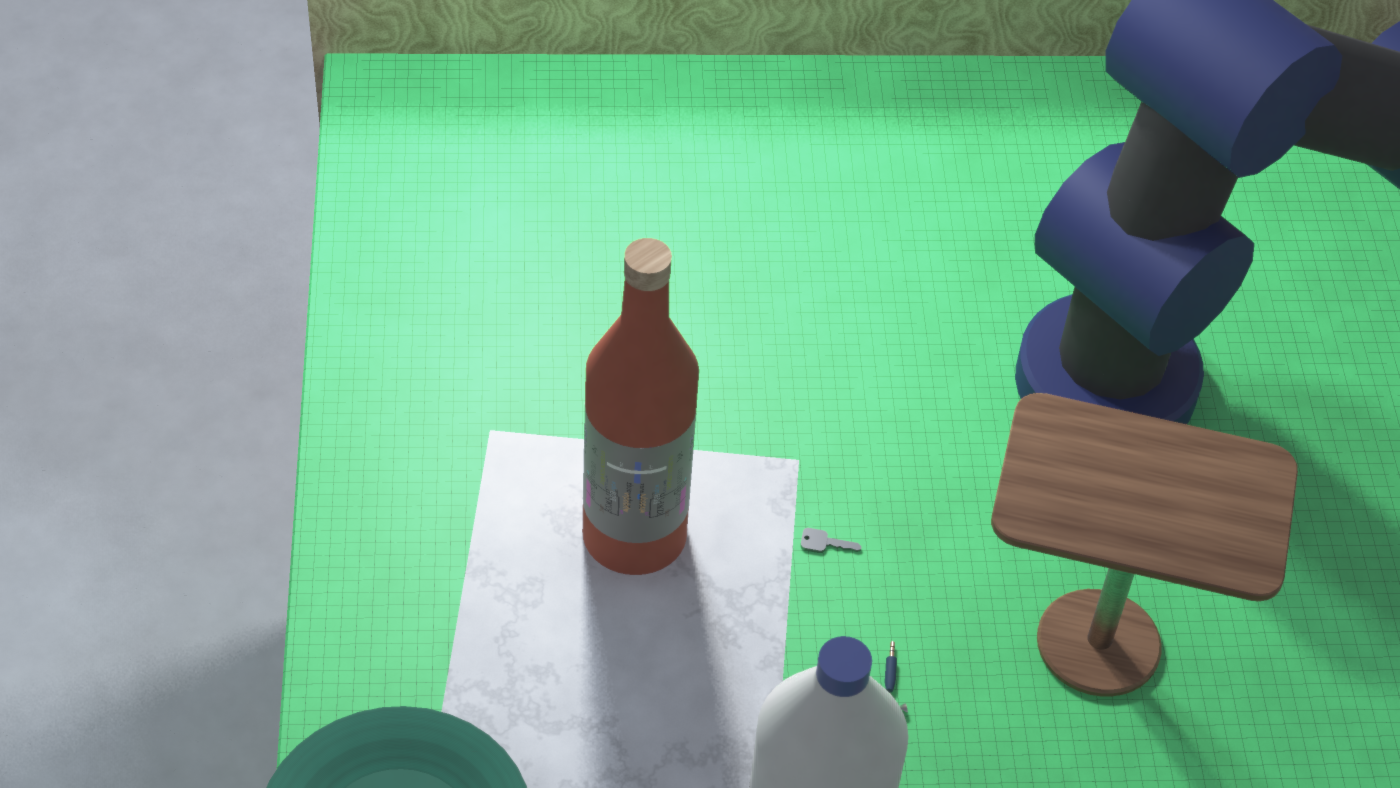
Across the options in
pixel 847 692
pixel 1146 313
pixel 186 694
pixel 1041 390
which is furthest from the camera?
pixel 186 694

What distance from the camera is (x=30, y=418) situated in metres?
2.907

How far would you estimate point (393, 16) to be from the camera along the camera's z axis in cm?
208.2

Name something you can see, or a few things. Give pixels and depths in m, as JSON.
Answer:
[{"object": "key", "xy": [823, 541], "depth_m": 1.819}, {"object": "bottle", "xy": [639, 425], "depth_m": 1.660}]

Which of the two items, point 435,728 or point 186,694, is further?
point 186,694

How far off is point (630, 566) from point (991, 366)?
13.46 inches

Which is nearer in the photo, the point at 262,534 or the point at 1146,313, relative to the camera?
the point at 1146,313

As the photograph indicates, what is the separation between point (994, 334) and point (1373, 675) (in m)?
0.391

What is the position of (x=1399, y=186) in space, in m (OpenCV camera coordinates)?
(0.501, -0.149, 1.800)

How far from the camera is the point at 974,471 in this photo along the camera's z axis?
186.9 centimetres

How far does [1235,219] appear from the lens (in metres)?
2.042

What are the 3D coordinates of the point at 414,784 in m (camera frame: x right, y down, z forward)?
(-0.191, 0.261, 1.678)

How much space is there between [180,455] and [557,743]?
1290 mm

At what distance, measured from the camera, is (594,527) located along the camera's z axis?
1.774 metres

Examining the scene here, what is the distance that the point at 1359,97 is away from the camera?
5.598 feet

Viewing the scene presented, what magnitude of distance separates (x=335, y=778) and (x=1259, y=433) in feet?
2.433

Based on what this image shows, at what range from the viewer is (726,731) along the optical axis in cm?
172.0

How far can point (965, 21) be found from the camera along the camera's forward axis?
211.6 centimetres
